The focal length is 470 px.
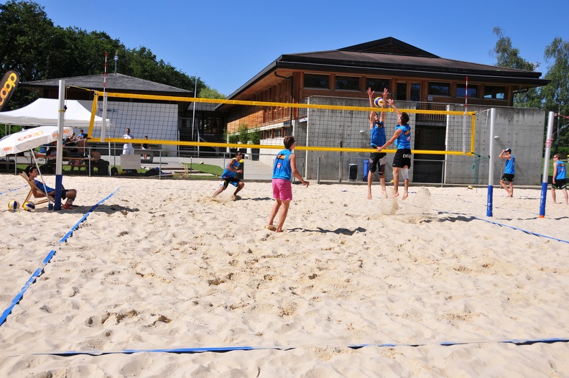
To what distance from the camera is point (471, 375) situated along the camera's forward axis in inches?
98.8

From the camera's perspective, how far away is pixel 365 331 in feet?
10.1

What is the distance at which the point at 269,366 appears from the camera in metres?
2.54

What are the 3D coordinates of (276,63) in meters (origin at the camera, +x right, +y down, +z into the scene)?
(-0.32, -5.38, 20.23)

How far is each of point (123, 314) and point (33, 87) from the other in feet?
91.6

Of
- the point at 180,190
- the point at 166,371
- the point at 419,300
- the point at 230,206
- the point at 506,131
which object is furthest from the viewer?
the point at 506,131

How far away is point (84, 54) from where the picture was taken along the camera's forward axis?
1812 inches

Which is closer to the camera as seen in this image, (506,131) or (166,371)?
(166,371)

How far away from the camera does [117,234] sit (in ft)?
18.6

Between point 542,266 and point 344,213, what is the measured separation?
344 cm

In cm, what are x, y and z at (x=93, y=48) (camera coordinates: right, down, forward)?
(-1962, -1445, 4850)

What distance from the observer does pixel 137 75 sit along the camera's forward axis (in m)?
56.0

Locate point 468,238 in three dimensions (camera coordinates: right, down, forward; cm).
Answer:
(243, 65, 621)

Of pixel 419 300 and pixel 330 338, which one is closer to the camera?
pixel 330 338

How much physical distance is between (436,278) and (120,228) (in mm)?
3917

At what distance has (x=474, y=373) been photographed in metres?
2.54

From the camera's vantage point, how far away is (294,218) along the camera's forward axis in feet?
24.1

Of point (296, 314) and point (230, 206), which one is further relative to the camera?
point (230, 206)

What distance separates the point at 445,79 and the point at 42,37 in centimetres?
3449

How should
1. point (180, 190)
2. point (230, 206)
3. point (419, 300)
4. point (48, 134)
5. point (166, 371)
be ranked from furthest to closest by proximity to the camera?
point (180, 190) > point (230, 206) > point (48, 134) > point (419, 300) > point (166, 371)

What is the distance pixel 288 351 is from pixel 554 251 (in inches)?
170

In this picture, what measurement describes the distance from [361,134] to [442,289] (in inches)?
566

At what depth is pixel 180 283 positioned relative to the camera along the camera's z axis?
400 centimetres
